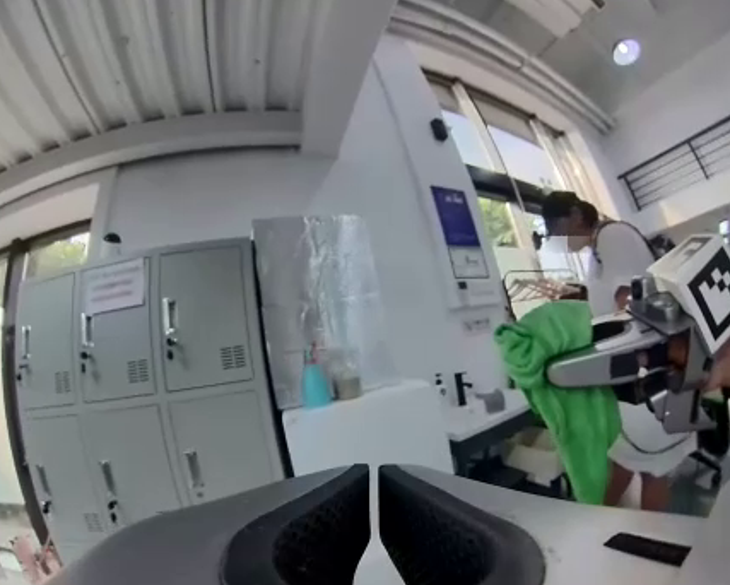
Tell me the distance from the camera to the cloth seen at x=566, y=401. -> Looks like 0.18m.
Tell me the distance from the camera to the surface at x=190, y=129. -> Looks like 1.24m.
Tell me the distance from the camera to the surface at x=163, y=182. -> Looks like 1.23m.
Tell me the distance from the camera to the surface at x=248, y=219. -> Looks like 1.31m.
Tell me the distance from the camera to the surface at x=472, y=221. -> Looks like 1.79m.
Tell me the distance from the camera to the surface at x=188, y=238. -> Looks like 1.19m.
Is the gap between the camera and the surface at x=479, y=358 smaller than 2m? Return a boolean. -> true
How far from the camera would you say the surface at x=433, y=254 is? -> 1.60m from the camera.
